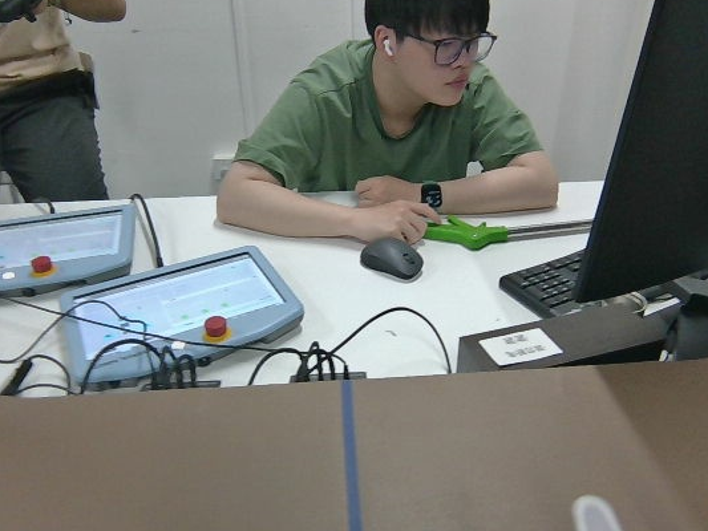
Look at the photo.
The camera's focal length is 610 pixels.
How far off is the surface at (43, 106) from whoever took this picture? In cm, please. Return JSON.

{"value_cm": 143.0}

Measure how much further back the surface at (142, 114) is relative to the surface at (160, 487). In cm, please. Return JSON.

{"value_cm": 183.3}

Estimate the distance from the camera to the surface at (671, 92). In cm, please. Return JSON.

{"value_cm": 53.5}

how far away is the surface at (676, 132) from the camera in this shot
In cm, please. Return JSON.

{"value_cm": 56.4}

